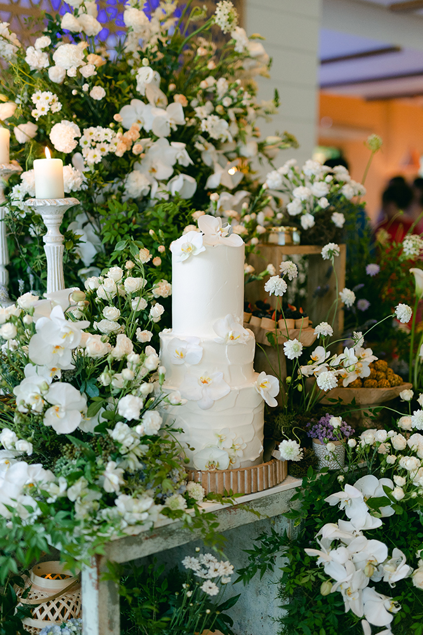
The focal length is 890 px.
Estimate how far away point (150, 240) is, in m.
1.844
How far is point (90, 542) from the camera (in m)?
1.399
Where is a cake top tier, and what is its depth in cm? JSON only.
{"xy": [206, 279], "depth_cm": 157.4}
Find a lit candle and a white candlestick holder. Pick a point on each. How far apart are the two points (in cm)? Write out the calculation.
Lit candle: at (49, 177), depth: about 163.1 cm
White candlestick holder: at (54, 237), depth: about 166.9 cm
Difference in the image plane: about 10.7 cm
Depth difference = 166.9 - 163.1 = 3.8 cm
Total distance = sqrt(difference in the image plane^2 + depth difference^2) = sqrt(10.7^2 + 3.8^2) = 11.4 cm
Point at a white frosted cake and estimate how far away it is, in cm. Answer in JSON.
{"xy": [212, 353], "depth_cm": 157.4}
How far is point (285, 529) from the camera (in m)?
1.674
